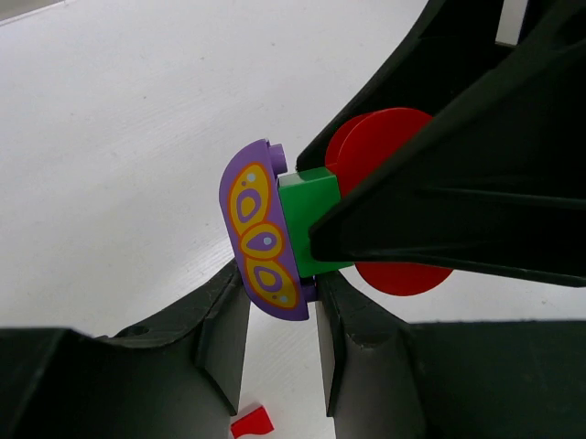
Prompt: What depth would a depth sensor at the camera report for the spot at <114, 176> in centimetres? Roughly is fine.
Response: 36

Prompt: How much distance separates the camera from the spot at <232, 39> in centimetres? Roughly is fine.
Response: 44

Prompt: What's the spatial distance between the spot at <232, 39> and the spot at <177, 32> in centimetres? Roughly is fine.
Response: 7

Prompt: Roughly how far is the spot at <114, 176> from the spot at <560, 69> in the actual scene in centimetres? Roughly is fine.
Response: 37

